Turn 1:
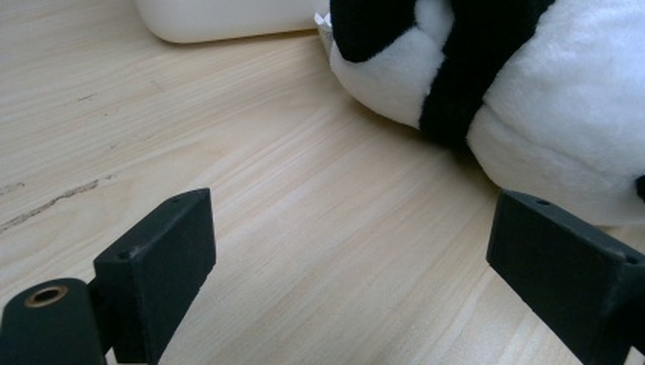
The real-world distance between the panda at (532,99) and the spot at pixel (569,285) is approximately 0.103 m.
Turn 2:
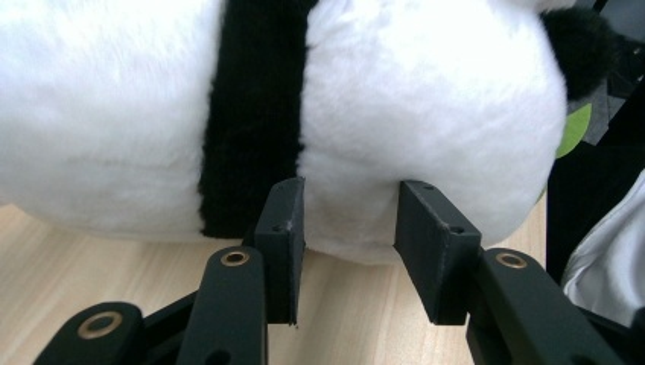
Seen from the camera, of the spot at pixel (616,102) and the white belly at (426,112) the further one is the spot at pixel (616,102).
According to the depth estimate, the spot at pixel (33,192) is 0.115 m from the camera.
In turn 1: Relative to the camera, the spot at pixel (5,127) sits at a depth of 0.206 m.
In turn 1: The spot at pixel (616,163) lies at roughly 0.127 m from the camera.
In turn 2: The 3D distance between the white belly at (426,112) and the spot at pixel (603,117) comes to 1.339 m.
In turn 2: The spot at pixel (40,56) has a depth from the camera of 0.094 m.
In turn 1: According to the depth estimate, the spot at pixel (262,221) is 0.176 m from the camera.
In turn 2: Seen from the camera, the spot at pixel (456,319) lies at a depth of 0.069 m.
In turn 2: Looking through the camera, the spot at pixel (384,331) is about 0.176 m away.
